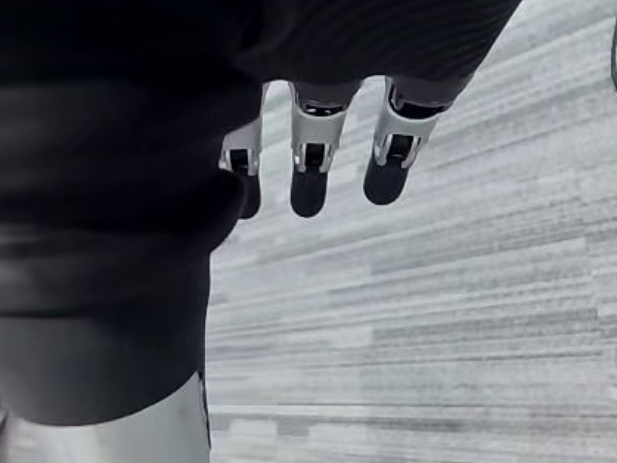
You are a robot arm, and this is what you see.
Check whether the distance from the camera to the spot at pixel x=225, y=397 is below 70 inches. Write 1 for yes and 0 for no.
1
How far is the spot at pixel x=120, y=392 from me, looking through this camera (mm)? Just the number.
62
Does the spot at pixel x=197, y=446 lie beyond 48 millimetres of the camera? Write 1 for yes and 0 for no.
1
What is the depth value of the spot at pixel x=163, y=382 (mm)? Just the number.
66
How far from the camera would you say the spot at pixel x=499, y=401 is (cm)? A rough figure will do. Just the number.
60
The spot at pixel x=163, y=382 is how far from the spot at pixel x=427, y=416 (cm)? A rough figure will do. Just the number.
65
